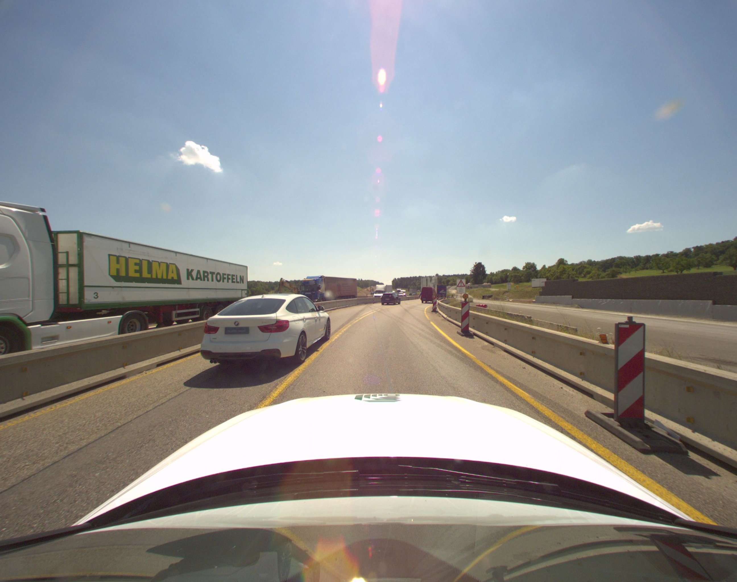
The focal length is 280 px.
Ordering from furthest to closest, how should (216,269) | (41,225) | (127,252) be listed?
(216,269)
(127,252)
(41,225)

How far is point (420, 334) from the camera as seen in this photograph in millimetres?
9984

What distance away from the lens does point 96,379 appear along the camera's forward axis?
4731 mm

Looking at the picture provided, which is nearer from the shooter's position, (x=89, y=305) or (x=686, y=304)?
(x=89, y=305)

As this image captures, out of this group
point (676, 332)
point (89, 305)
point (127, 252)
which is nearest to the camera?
point (89, 305)

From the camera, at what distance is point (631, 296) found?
38.2 m

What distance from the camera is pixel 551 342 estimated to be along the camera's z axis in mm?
5254

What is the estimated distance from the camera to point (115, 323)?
9236 millimetres

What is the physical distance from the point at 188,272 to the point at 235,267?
4.62 m

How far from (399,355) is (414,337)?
2962 millimetres

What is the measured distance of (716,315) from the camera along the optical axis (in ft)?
93.4

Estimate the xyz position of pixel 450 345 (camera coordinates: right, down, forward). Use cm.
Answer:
(227, 162, 813)

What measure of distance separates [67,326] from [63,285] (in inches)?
45.3

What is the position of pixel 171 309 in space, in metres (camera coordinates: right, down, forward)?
(-9.22, 0.90, 12.58)

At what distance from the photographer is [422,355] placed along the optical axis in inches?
261

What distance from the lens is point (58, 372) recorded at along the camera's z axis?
13.7 feet

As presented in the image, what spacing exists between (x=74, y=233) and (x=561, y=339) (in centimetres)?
1278

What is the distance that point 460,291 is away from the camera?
129ft

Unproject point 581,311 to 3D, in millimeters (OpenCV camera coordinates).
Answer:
(27358, 2915, 36382)

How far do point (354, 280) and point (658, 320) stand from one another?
38.7 metres

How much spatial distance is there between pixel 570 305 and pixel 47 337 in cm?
5904

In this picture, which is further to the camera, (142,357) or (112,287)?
(112,287)

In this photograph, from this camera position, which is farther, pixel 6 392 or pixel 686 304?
pixel 686 304
